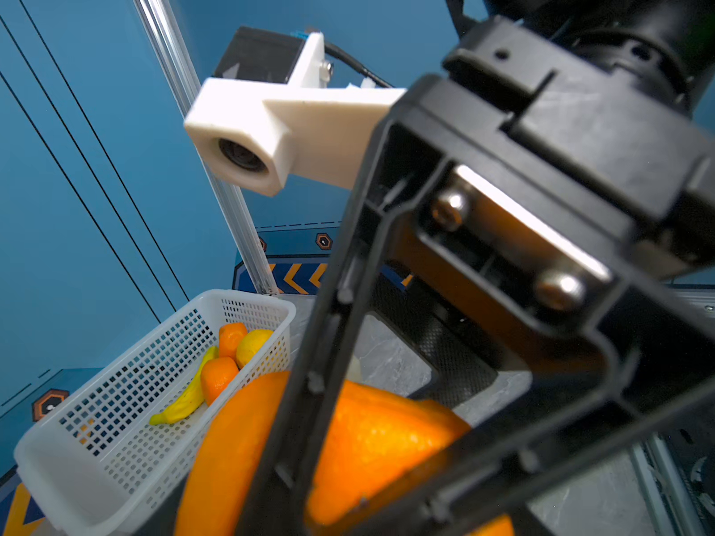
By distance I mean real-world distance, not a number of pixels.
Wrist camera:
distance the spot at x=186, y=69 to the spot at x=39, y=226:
0.379 metres.
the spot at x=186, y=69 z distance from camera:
0.582 metres.
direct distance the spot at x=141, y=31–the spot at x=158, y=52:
0.036 metres.
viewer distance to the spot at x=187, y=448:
0.341 metres.
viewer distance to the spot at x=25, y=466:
0.352 metres.
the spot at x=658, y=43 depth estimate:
0.089 metres.
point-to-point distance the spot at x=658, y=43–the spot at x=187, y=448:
0.456 metres.
